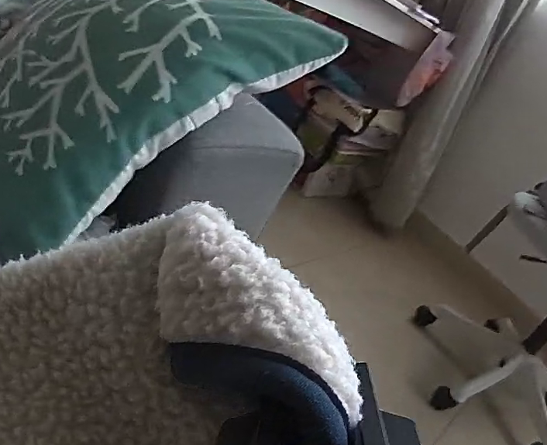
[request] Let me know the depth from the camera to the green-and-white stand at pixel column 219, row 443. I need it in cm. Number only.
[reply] not in the image
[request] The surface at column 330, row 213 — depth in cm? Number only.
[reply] 171.3
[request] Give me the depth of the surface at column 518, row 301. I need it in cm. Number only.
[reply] 159.7
